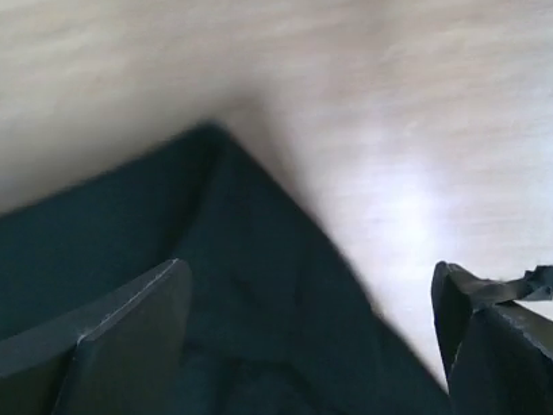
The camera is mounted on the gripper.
Of the spot at pixel 150,334 and the spot at pixel 107,29, the more remote from the camera is the spot at pixel 107,29.
The camera sees the spot at pixel 196,380 at a depth of 35.6 cm.
As the crow flies, the spot at pixel 107,29 to the spot at pixel 150,334 is 25.0 cm.
